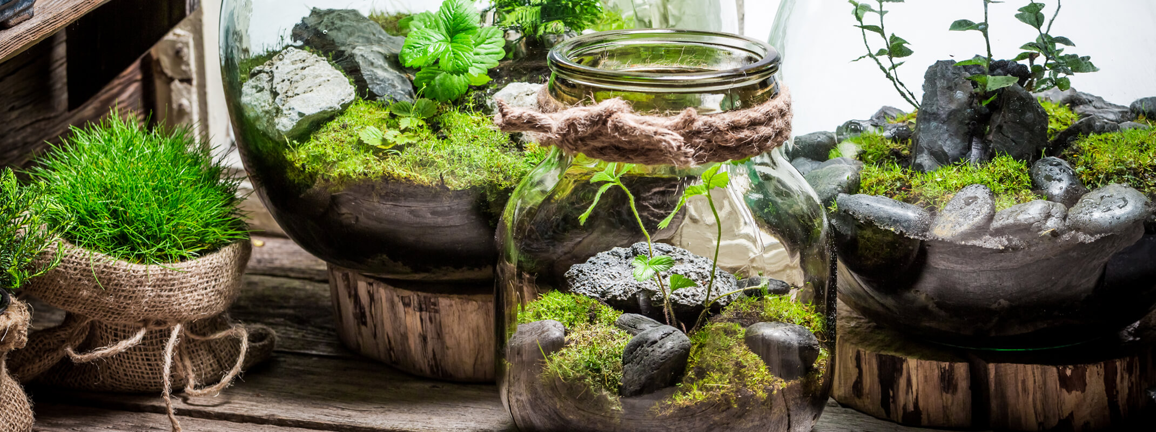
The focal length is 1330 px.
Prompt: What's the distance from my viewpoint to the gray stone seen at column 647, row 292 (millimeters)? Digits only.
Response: 502

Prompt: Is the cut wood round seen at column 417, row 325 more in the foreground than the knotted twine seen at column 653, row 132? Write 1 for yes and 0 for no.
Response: 0

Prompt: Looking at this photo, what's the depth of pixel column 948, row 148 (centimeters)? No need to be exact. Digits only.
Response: 54

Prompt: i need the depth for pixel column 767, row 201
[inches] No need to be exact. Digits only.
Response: 20

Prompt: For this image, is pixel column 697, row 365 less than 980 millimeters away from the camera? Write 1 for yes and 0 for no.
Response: 1

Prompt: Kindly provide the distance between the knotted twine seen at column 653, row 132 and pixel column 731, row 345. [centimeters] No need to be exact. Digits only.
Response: 9

